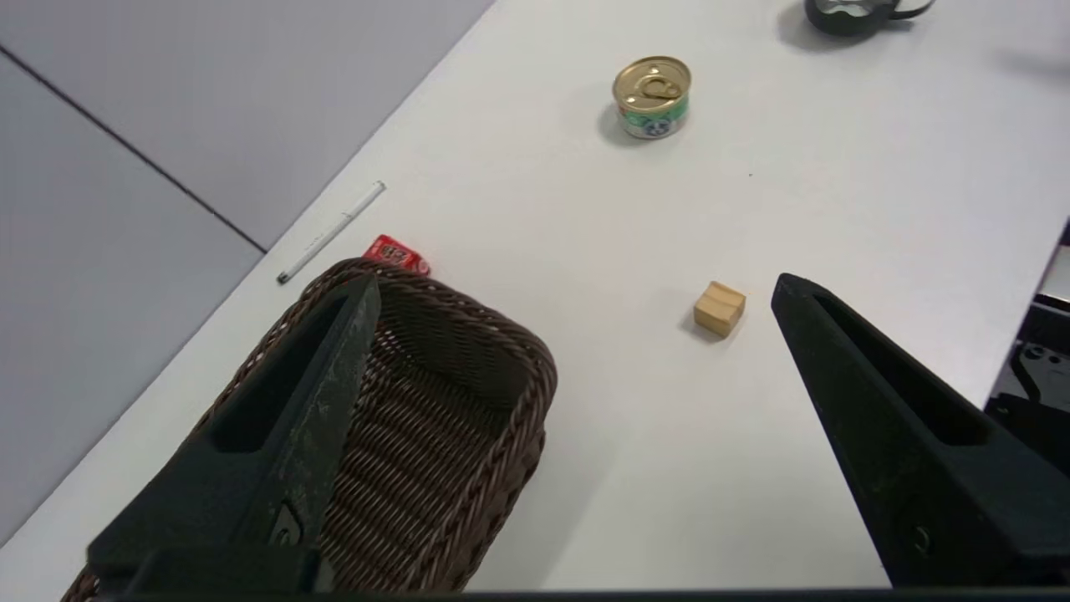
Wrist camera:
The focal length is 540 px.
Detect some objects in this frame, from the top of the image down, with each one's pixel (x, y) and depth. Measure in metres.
- tin can: [650, 94], 0.458 m
- tin can: [384, 248], 0.459 m
- wooden cube: [720, 307], 0.360 m
- brown wicker basket: [446, 433], 0.393 m

